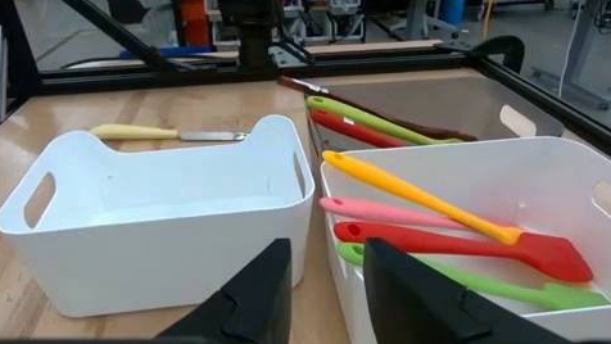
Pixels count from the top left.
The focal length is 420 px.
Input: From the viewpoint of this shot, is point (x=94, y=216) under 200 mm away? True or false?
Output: false
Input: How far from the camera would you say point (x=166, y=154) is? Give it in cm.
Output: about 35.8 cm
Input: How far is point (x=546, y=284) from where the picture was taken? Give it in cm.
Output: about 28.0 cm
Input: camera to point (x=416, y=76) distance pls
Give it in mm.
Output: about 690 mm
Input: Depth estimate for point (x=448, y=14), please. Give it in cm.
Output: about 368.0 cm
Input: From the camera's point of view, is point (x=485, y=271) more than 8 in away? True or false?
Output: true
